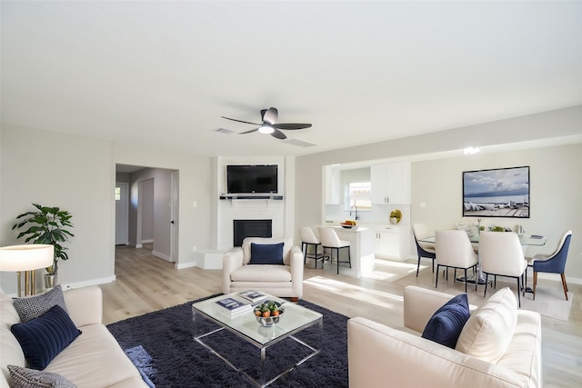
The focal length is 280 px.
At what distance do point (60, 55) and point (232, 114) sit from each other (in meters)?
1.63

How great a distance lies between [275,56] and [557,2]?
5.46 feet

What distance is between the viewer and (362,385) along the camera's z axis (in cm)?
152

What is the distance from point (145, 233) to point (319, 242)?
5.91 meters

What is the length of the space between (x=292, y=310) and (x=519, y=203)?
492 cm

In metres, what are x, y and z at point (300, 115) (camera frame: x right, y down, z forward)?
(0.12, -0.96, 3.42)

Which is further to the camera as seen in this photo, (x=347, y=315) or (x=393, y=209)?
(x=393, y=209)

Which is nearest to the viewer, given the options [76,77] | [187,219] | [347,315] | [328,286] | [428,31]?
[428,31]

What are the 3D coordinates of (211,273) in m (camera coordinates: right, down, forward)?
(-1.50, 1.49, 5.27)

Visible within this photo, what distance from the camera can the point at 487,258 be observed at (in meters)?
3.84

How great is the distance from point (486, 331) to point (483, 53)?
189 cm

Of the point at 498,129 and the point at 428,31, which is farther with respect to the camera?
the point at 498,129

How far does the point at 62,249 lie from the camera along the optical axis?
4.16 m

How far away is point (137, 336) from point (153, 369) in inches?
26.0

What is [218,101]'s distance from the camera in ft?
9.65

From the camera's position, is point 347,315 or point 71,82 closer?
point 71,82

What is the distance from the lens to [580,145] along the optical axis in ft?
14.8

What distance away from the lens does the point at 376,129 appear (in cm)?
400

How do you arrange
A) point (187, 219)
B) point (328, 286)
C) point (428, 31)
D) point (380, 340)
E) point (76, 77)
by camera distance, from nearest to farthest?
point (380, 340)
point (428, 31)
point (76, 77)
point (328, 286)
point (187, 219)

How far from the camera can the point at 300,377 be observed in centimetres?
211

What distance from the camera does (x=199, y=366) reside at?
2252 mm

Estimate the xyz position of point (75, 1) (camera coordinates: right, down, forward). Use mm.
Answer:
(-1167, -1041, 1507)

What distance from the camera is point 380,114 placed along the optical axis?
10.9 feet
